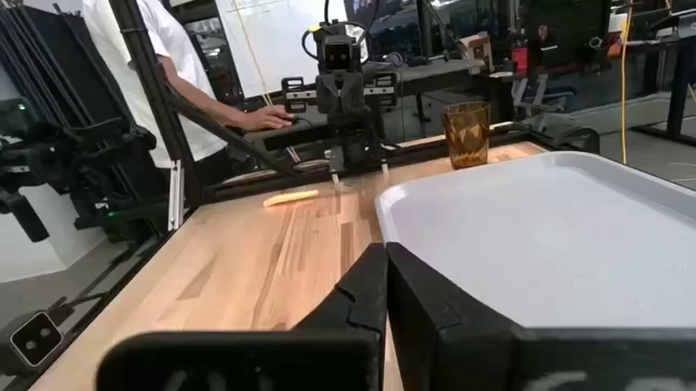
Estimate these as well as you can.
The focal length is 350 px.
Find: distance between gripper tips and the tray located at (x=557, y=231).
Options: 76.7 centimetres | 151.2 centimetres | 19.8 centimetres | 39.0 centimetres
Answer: 39.0 centimetres
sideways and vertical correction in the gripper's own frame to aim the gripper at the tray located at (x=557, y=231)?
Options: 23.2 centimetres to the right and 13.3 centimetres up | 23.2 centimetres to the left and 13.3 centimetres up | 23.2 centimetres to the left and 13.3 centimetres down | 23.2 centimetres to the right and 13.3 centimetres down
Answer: 23.2 centimetres to the right and 13.3 centimetres down
